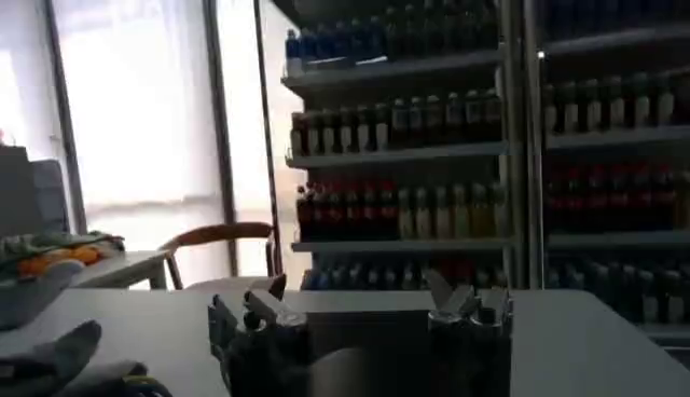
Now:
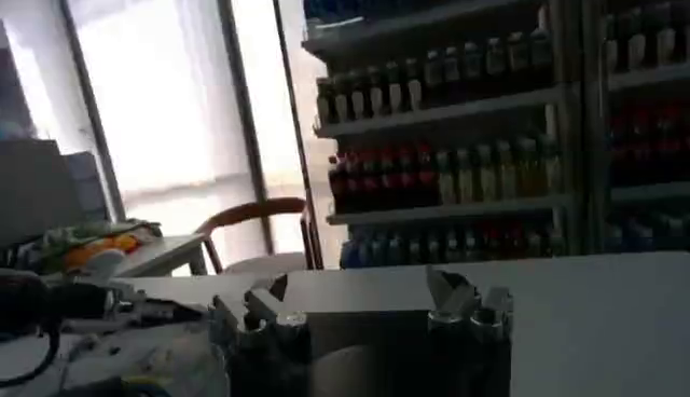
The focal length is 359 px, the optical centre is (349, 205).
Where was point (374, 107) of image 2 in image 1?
[343, 144]
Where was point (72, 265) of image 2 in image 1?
[28, 273]
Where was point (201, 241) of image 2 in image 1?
[164, 258]
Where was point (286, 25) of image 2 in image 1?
[267, 62]
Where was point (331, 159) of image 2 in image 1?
[300, 188]
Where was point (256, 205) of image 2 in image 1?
[223, 227]
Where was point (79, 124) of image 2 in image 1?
[49, 133]
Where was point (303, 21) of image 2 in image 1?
[284, 59]
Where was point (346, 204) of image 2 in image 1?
[311, 232]
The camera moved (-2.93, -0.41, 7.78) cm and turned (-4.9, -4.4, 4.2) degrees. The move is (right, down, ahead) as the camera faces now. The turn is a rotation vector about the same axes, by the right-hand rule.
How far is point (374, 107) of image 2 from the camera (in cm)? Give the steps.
Same point in image 1: (343, 144)
Lens distortion: small
Without the rotation = (343, 144) rotated by (4.9, 4.4, -4.2) degrees = (365, 111)
Disparity in x = 365 − 374 = -9 px, too small to triangulate
Depth by eye ≈ 136.3 cm
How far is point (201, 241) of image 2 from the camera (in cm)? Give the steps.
Same point in image 1: (164, 258)
Lens distortion: small
Without the rotation = (164, 258) rotated by (4.9, 4.4, -4.2) degrees = (202, 237)
Disparity in y = 237 − 241 = -4 px, too small to triangulate
Depth by eye ≈ 122.4 cm
